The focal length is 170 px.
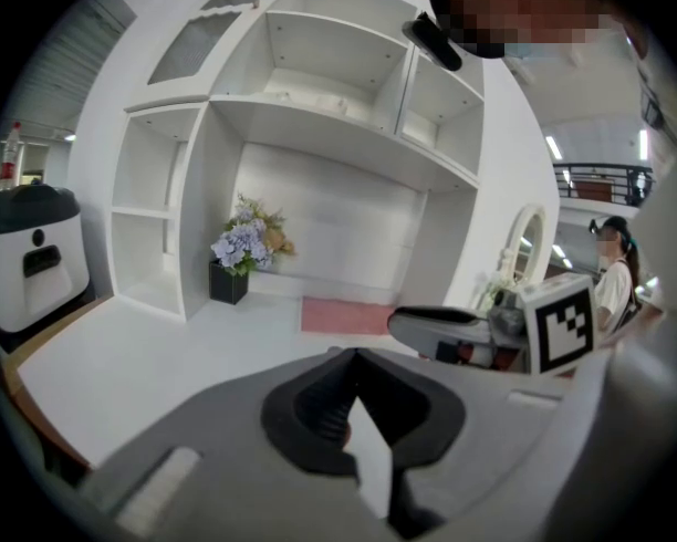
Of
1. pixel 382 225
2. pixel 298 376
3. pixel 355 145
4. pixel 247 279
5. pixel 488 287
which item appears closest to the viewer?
pixel 298 376

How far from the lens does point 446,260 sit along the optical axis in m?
0.455

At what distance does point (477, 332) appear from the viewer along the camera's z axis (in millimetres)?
113

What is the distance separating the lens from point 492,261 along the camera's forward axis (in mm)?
747

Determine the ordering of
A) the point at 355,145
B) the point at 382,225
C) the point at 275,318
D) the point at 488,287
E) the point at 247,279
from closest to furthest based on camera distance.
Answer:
the point at 355,145 < the point at 275,318 < the point at 247,279 < the point at 382,225 < the point at 488,287

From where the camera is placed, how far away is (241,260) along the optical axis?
37.1cm

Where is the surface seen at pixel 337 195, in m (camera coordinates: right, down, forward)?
(-0.003, -0.253, 0.525)

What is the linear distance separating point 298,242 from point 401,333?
1.542 ft

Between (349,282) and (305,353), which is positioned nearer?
(305,353)

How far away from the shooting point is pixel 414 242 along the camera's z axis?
62.1cm

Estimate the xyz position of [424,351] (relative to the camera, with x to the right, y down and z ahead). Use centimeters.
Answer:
(8.1, 7.7, 13.8)

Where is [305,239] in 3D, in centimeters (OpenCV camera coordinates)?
(-11.1, -10.6, 55.2)

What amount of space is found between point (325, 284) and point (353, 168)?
0.416 m

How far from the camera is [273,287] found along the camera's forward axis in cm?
56.0

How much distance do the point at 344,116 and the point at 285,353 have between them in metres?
0.505

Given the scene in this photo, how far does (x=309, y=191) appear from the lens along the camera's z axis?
507 millimetres

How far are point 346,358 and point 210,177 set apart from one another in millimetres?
481

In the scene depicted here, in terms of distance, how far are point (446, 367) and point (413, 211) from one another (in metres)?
0.633

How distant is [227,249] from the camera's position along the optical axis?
12.72 inches

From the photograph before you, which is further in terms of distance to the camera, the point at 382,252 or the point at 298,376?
the point at 382,252

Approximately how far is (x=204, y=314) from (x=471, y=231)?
2.509ft

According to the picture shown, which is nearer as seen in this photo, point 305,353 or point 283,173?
point 305,353

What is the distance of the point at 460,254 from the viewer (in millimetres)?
406
